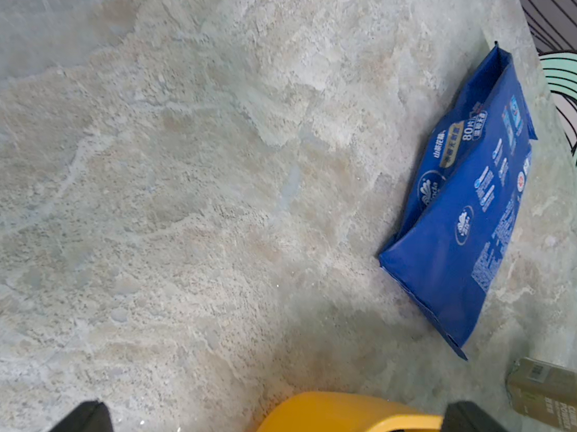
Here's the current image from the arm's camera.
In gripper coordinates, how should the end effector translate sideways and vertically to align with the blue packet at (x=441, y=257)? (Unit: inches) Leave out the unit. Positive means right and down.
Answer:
(+4.6, +1.8)
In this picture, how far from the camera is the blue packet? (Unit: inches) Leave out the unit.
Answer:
9.8
